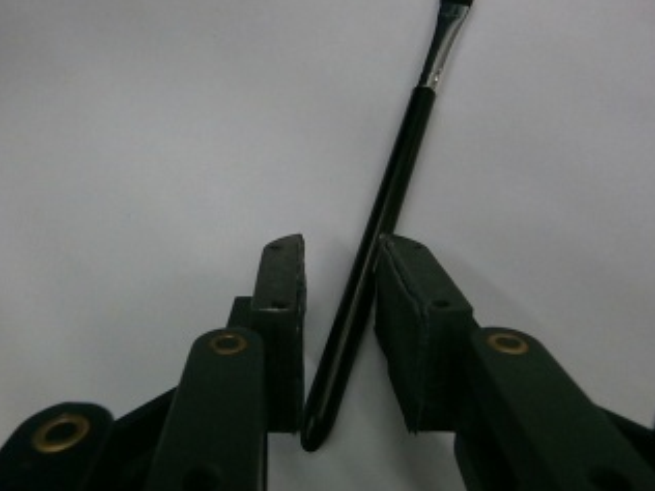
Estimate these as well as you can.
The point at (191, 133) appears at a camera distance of 13.6 centimetres.
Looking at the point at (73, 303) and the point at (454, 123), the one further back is the point at (454, 123).
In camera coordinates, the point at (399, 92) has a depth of 14.0 centimetres.
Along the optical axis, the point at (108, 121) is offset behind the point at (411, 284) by 6.3 centimetres.
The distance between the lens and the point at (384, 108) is 13.8 centimetres.
